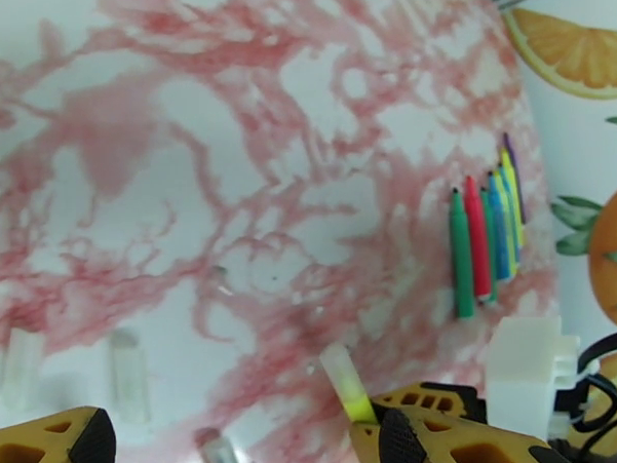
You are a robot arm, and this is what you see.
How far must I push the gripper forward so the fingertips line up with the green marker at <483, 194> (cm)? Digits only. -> 30.6
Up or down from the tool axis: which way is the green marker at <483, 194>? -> down
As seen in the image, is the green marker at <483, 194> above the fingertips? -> yes
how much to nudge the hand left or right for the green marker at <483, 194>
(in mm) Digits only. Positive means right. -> +242
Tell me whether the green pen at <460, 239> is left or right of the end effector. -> right
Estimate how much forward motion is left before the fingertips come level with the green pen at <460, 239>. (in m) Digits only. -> 0.247
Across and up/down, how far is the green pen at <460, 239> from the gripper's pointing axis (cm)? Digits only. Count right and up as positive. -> (+19.0, -9.6)
